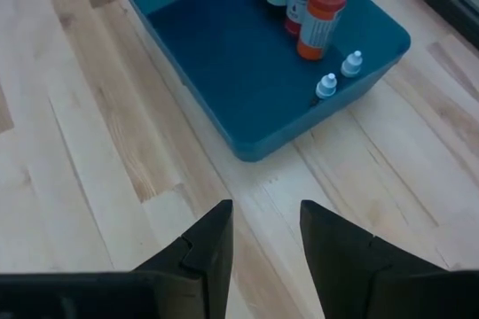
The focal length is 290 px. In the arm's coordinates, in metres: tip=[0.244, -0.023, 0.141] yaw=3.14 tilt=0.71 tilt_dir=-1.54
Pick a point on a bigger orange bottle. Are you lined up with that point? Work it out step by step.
Bigger orange bottle: at (322, 17)
Spot straight below the gripper: (256, 242)
Error right in the picture ≈ 0.066 m
Error up in the picture ≈ 0.200 m
Picture right, in the arm's axes = (cos(yaw), sin(yaw)) = (cos(3.14), sin(3.14)) = (-1.000, 0.002)
Picture up, in the arm's axes = (-sin(yaw), cos(yaw)) = (-0.002, -1.000)
Move = error right × picture right + error up × picture up = 0.066 × (-1.000, 0.002) + 0.200 × (-0.002, -1.000) = (-0.066, -0.200) m
New position = tip + move = (0.244, -0.023) + (-0.066, -0.200) = (0.178, -0.223) m
Length of the move = √((-0.066)² + (-0.200)²) = 0.211 m
Lined up (within 0.02 m)? 0.211 ≥ 0.02, so no
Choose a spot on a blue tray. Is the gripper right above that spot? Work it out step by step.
Blue tray: at (225, 42)
Spot straight below the gripper: (256, 242)
Error right in the picture ≈ -0.031 m
Error up in the picture ≈ 0.226 m
Picture right, in the arm's axes = (cos(yaw), sin(yaw)) = (cos(3.14), sin(3.14)) = (-1.000, 0.002)
Picture up, in the arm's axes = (-sin(yaw), cos(yaw)) = (-0.002, -1.000)
Move = error right × picture right + error up × picture up = -0.031 × (-1.000, 0.002) + 0.226 × (-0.002, -1.000) = (0.031, -0.226) m
New position = tip + move = (0.244, -0.023) + (0.031, -0.226) = (0.275, -0.249) m
Length of the move = √(0.031² + (-0.226)²) = 0.228 m
Lined up (within 0.02 m)? 0.228 ≥ 0.02, so no
